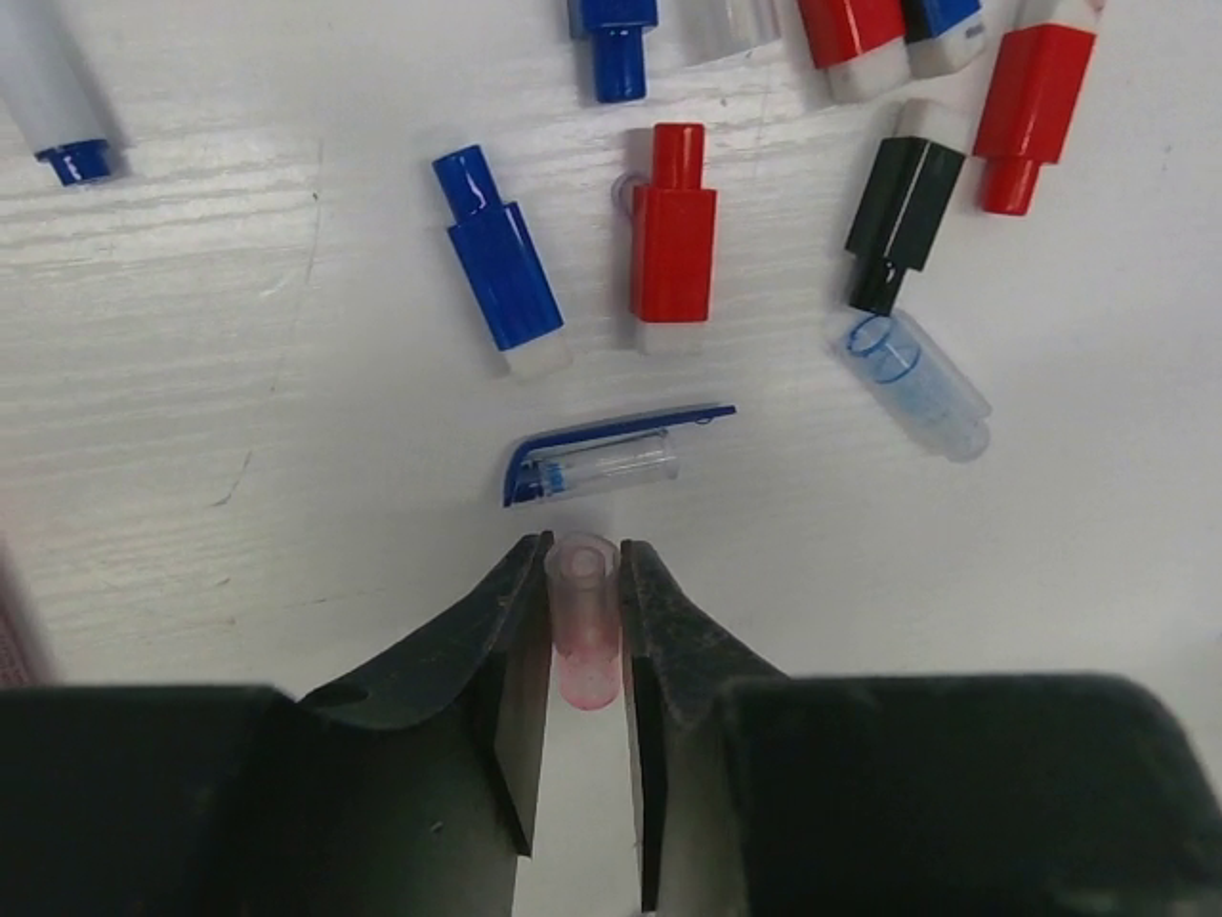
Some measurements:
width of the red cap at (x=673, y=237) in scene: 0.014 meters
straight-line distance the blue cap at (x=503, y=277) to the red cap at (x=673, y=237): 0.030 meters
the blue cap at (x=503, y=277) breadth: 0.013 meters
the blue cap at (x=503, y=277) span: 0.033 meters
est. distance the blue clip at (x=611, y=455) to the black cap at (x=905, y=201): 0.075 meters
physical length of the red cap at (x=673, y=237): 0.034 meters
